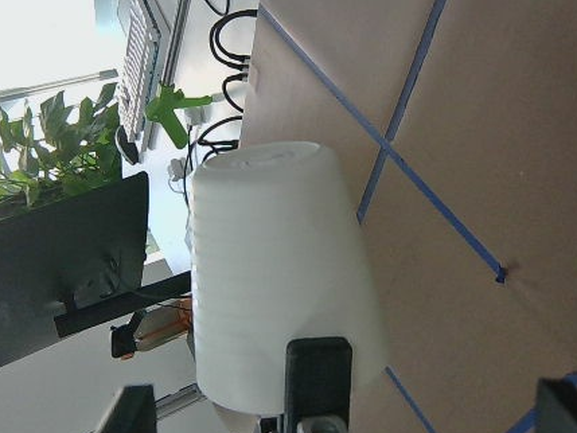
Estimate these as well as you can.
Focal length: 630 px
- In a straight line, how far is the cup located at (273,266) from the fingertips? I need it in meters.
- roughly 0.060 m
